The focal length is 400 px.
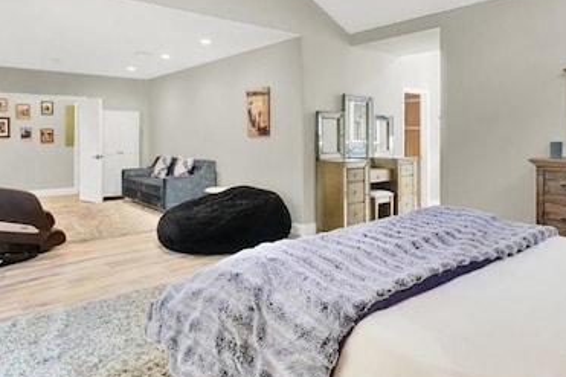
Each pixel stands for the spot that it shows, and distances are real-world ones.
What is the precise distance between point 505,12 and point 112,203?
684 cm

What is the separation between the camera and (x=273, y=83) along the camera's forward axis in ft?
17.6

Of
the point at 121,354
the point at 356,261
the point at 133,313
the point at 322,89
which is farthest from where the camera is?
the point at 322,89

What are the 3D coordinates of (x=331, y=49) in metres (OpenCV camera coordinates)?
(0.65, -1.88, 5.20)

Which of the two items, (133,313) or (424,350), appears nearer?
(424,350)

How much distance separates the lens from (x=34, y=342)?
2.53m

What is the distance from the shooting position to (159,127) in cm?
825

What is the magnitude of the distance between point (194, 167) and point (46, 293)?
3.78 metres

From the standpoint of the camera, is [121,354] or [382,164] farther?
[382,164]

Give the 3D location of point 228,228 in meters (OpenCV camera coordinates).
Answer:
(-0.61, 0.40, 4.43)

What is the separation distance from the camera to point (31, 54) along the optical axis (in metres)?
5.86

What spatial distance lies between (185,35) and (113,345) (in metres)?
3.78

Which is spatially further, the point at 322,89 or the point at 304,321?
the point at 322,89

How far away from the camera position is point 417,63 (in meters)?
6.49

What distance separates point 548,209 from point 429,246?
225 centimetres

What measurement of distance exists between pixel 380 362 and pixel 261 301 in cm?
43

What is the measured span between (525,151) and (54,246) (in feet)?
16.5

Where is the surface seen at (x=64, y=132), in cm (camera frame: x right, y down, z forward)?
(-466, -124, 828)

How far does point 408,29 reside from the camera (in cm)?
471

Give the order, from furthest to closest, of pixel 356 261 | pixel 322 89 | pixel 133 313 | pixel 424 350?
1. pixel 322 89
2. pixel 133 313
3. pixel 356 261
4. pixel 424 350

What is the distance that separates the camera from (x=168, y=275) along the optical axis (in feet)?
12.4

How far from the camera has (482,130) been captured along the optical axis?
4251 millimetres

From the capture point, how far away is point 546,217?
11.6ft
